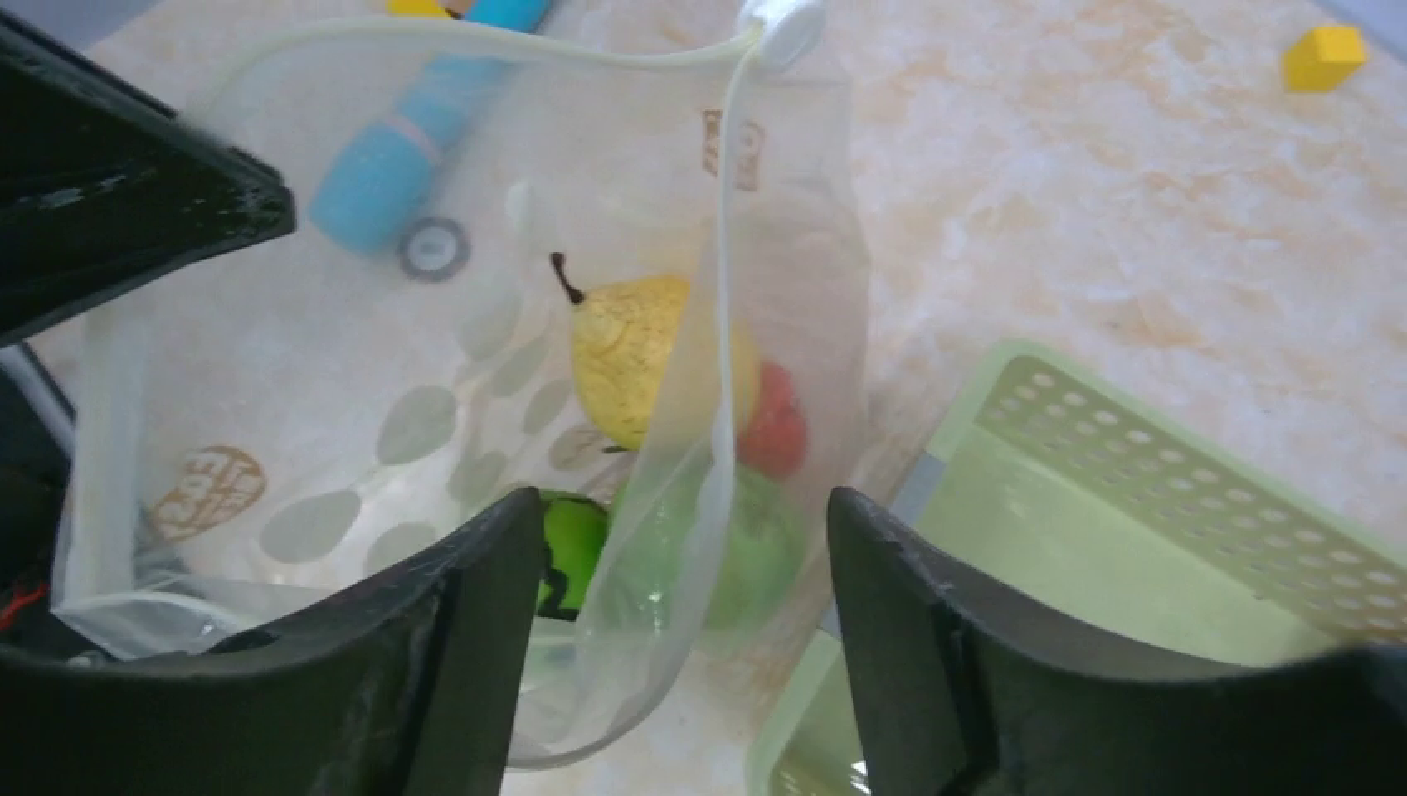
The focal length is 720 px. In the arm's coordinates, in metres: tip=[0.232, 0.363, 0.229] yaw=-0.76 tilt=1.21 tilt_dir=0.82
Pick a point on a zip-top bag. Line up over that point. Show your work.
Zip-top bag: at (332, 417)
Spot straight below the gripper: (696, 589)
Error right in the picture ≈ -0.191 m
Error up in the picture ≈ 0.086 m
Picture right, in the arm's axes = (cos(yaw), sin(yaw)) = (cos(-0.76), sin(-0.76)) = (0.725, -0.689)
Picture up, in the arm's axes = (-sin(yaw), cos(yaw)) = (0.689, 0.725)
Move = error right · picture right + error up · picture up = -0.191 · (0.725, -0.689) + 0.086 · (0.689, 0.725) = (-0.079, 0.194) m
Target = tip + move = (0.232, 0.363) + (-0.079, 0.194) = (0.153, 0.557) m
Length of the move = √((-0.079)² + 0.194²) = 0.209 m
Already lined up (within 0.02 m)? 0.209 ≥ 0.02, so no
